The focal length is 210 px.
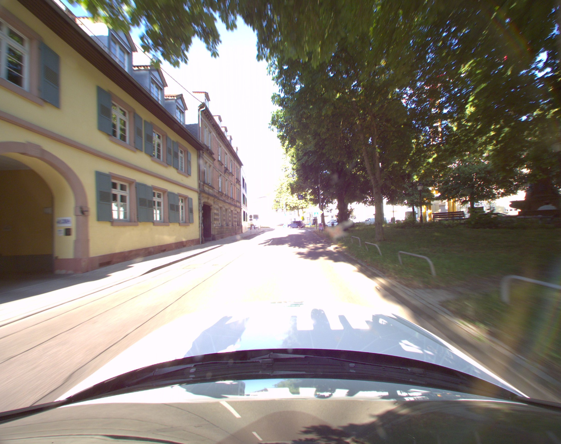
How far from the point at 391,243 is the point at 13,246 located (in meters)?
15.7

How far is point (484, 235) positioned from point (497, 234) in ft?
1.26

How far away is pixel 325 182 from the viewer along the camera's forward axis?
24965mm

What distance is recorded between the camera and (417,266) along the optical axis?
5681mm

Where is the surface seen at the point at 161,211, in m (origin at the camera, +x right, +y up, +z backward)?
(-7.33, 0.55, -12.52)

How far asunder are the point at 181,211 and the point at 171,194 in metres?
2.29

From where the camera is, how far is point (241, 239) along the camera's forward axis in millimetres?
23205

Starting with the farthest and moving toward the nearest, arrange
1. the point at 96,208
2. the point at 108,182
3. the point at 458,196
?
the point at 458,196
the point at 108,182
the point at 96,208

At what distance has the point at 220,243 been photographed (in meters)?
17.8

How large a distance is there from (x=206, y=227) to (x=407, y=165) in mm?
17942

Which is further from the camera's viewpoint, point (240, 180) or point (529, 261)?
point (240, 180)

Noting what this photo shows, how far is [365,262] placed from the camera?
6998 mm

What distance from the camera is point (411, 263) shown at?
596 centimetres

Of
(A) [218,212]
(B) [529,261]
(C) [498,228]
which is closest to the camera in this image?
(B) [529,261]

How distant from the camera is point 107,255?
832cm

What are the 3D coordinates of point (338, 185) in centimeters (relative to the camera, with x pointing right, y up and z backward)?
(543, 350, -2107)

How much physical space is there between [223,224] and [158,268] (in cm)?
1624

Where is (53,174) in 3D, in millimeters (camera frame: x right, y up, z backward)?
(-7701, 1520, -7009)

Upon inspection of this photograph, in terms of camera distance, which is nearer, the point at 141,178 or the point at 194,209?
the point at 141,178

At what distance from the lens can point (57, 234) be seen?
8.12 metres

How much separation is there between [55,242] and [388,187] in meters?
19.6

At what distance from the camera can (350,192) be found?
22304 mm

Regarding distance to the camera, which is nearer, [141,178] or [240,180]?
[141,178]
